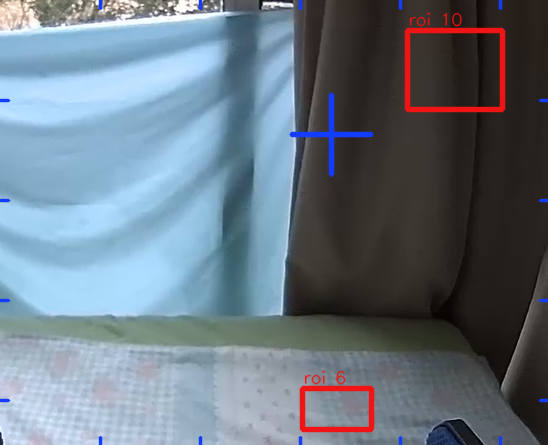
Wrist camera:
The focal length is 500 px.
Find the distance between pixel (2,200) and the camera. About 43.3 inches.
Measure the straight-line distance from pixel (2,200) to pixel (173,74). About 20.3 inches.
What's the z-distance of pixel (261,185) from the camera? About 46.7 inches.
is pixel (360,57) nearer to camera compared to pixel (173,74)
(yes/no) Yes.
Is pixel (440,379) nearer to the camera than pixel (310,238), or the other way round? Pixel (440,379).
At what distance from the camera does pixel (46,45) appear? About 39.6 inches.
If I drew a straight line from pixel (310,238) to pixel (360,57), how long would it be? About 14.7 inches.
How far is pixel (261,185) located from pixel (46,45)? About 23.6 inches.
